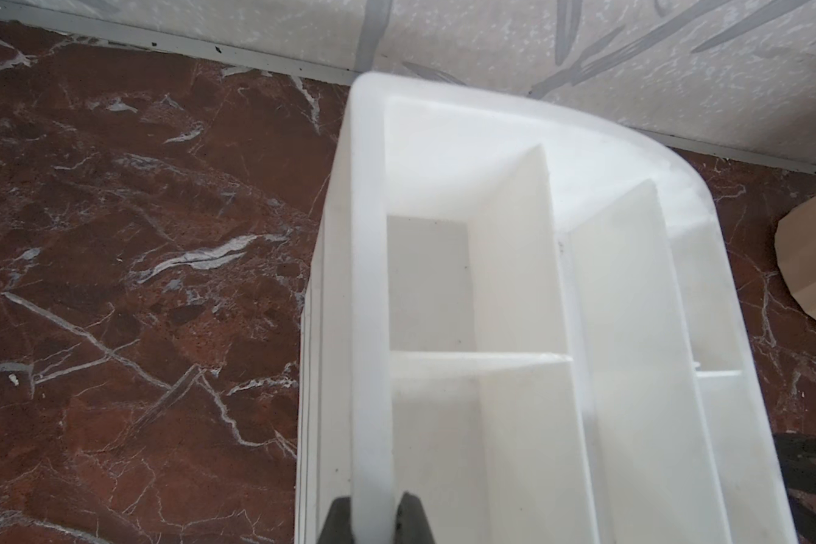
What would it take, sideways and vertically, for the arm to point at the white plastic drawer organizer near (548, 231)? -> Right by 56 millimetres, up by 43 millimetres.
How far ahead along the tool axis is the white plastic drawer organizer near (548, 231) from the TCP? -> About 65 millimetres.
